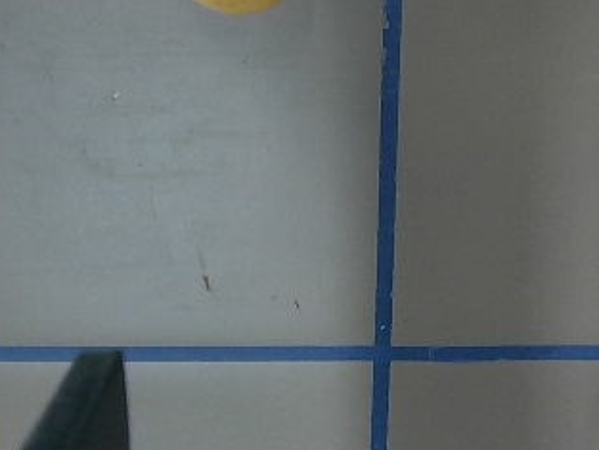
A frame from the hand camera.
From this vantage point, how far off is the spot at (452,37)? Answer in mm. Format: JSON
Answer: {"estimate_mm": 466}
Camera-to-spot at (127,299) range? Answer in mm. Format: JSON
Answer: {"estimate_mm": 505}
Now determine: the spot at (106,368) or the spot at (150,412), which is farther from the camera? Format: JSON
Answer: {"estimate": "spot at (150,412)"}
At what distance from the camera does the spot at (508,156) appear? Answer in mm. Format: JSON
Answer: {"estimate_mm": 482}
From where this photo was taken, how far away is the spot at (316,370)? Answer in mm. Format: JSON
Answer: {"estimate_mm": 514}
Give me the range from the camera to the spot at (234,267). Answer in mm. Format: JSON
Answer: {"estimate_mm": 500}
Based on this photo, what's the distance between the spot at (127,299) and the spot at (234,267)? Answer in mm. Format: JSON
Answer: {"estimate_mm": 63}
Straight-line distance, the spot at (508,156) to the spot at (316,370)? Answer in mm. Format: JSON
Answer: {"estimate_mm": 163}
